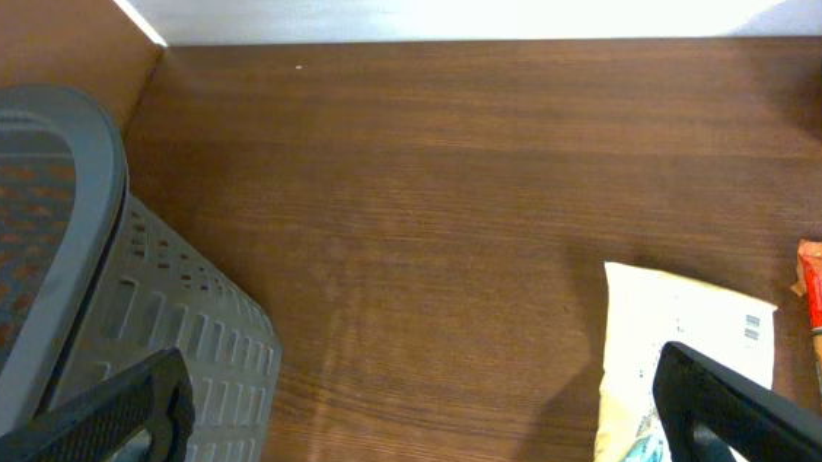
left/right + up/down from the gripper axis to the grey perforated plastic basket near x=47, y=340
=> left: 0.13 m and down: 0.04 m
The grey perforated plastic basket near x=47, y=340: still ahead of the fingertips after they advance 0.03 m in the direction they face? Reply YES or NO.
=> YES
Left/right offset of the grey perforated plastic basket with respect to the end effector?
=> left: 0.13 m
